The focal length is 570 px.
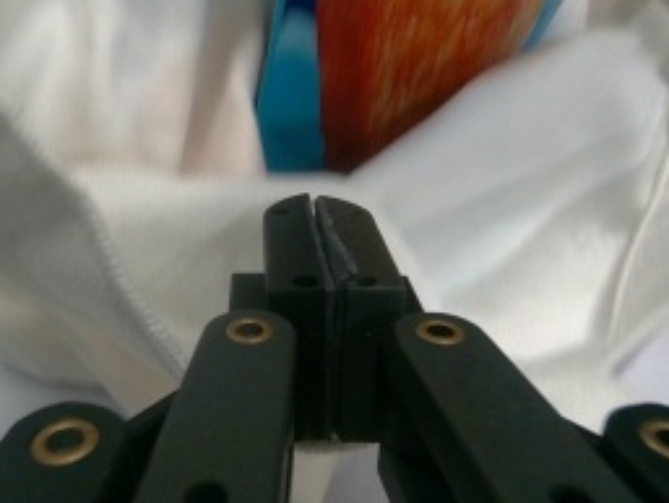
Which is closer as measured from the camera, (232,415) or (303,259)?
(232,415)

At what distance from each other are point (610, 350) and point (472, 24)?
115 millimetres

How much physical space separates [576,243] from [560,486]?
0.15 meters

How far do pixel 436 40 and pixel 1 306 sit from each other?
123 mm

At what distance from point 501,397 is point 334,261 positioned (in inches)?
1.45

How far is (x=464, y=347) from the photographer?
0.08 meters

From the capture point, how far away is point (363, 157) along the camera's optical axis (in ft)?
0.57

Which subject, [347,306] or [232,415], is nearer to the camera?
[232,415]

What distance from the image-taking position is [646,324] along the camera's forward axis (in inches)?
8.01

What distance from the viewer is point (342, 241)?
98 millimetres

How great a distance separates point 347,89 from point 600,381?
12.2 cm

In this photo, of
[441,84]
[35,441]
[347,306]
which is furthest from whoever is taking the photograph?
[441,84]

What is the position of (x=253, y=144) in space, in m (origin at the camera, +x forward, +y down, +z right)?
(0.131, -0.025, -0.019)

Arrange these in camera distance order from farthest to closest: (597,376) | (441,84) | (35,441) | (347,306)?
(597,376), (441,84), (347,306), (35,441)

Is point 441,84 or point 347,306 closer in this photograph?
point 347,306

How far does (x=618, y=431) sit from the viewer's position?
6.4 centimetres

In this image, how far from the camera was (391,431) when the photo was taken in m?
0.08

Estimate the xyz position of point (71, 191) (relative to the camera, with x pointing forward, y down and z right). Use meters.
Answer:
(0.082, -0.009, -0.040)

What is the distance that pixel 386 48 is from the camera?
14.0 centimetres

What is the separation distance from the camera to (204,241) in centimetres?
11.8

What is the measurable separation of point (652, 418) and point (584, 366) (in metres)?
0.13

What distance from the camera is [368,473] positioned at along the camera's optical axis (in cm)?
16.1

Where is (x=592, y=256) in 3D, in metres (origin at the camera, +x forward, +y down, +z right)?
(0.197, 0.002, 0.084)
